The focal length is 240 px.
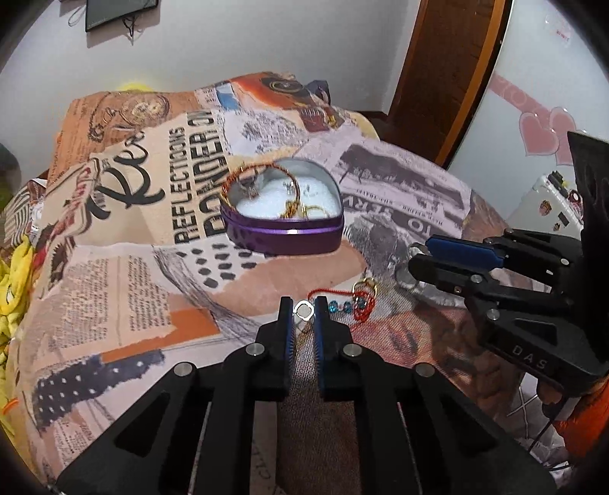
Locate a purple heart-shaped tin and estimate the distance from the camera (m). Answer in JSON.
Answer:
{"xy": [284, 237], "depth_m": 0.169}

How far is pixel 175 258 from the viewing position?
0.550ft

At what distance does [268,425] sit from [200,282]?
0.355ft

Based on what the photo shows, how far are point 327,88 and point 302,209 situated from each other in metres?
1.429

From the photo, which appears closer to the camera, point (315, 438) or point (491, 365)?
point (315, 438)

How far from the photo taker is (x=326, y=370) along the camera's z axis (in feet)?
0.237

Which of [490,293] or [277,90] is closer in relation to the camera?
[490,293]

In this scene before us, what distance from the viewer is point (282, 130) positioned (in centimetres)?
33.5

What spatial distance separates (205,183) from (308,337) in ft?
0.627

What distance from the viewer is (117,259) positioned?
134 mm

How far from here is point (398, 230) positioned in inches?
7.91

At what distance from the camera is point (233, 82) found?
58.9 cm

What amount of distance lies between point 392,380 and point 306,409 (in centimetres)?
6.5

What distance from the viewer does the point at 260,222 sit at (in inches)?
6.45

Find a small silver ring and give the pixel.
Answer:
[302, 310]

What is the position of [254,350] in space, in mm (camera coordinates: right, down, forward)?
(-18, 37, 78)

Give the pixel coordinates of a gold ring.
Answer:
(368, 284)

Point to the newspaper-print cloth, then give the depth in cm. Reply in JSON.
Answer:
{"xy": [132, 267], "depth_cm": 13.6}

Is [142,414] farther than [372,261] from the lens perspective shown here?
No

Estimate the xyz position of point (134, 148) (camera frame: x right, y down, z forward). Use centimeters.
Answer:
(-23.7, -13.7, 24.3)

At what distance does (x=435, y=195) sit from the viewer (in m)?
0.244
